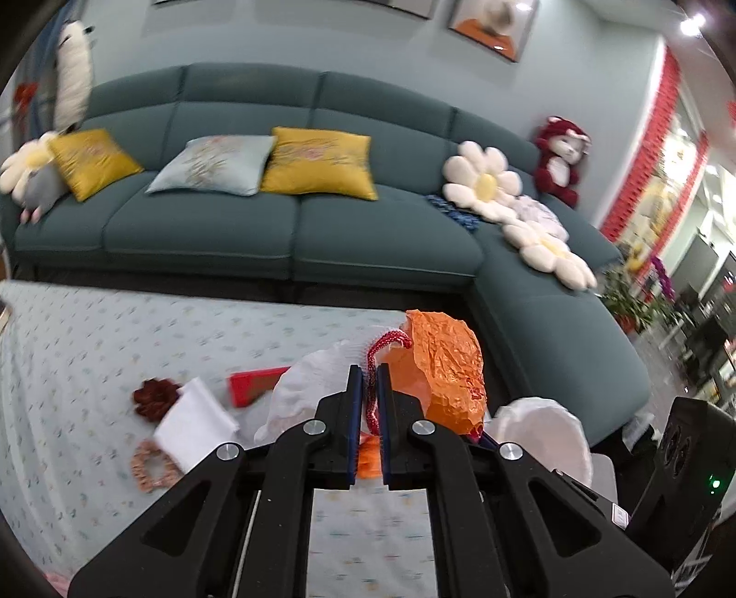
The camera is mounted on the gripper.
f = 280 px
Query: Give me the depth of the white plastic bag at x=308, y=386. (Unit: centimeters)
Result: Maybe 14.7 centimeters.
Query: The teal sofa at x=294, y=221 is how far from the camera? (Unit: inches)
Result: Estimated at 34.0 inches.
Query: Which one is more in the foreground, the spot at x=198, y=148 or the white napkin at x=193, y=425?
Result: The white napkin at x=193, y=425 is in front.
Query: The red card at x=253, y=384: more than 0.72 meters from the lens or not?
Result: no
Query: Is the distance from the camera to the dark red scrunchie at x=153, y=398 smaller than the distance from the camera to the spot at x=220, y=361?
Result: yes
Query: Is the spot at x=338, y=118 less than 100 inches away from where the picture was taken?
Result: yes
